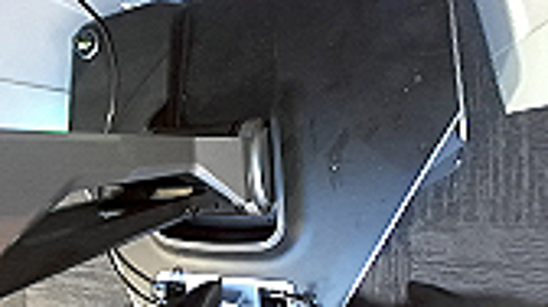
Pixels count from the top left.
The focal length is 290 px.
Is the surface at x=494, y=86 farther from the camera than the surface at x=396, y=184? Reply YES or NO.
YES

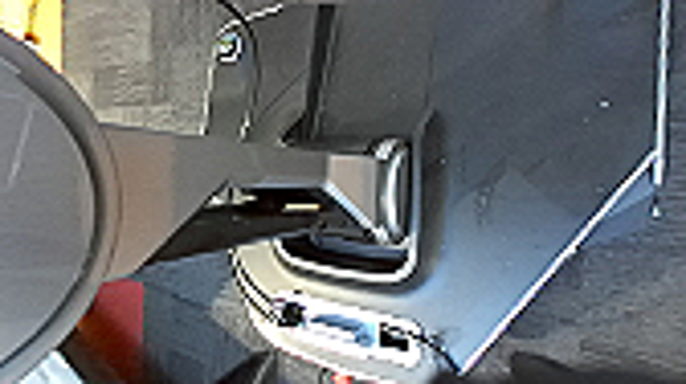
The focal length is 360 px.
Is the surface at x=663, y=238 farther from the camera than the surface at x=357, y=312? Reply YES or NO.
YES

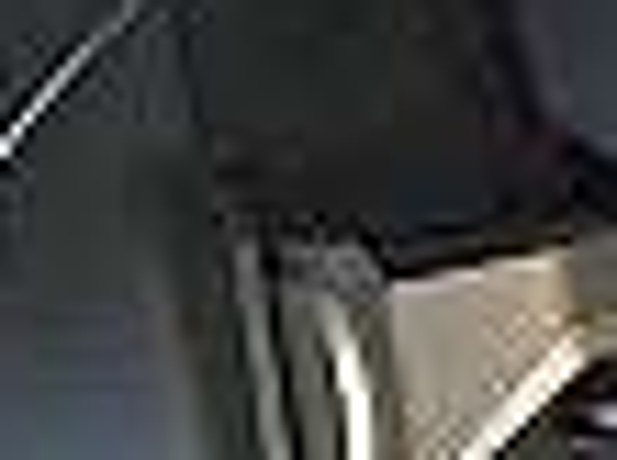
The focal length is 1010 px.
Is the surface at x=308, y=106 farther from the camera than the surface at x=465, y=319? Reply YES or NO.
YES

